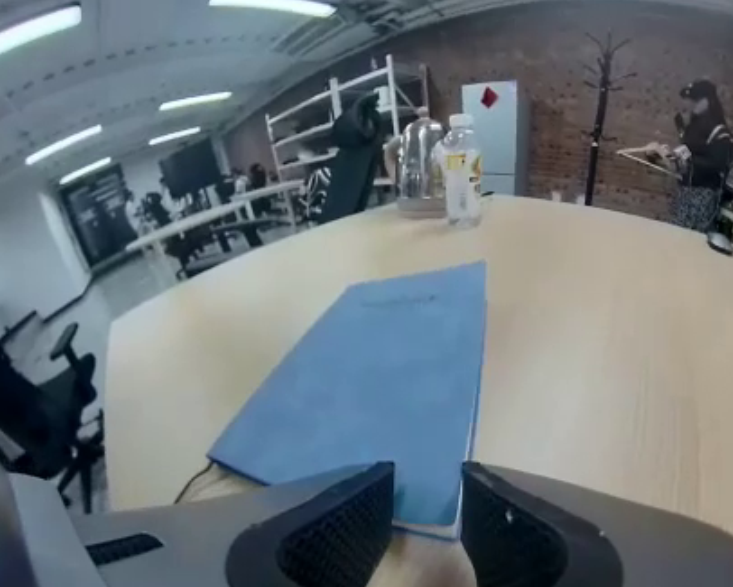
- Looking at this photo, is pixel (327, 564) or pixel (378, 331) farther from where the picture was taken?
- pixel (378, 331)
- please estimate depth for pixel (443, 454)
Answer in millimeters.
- 107 millimetres
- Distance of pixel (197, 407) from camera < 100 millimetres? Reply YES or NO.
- NO
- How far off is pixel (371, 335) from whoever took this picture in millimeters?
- 182 millimetres
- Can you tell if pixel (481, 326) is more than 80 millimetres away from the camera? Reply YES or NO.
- YES
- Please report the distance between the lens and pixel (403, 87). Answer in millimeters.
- 3127 millimetres
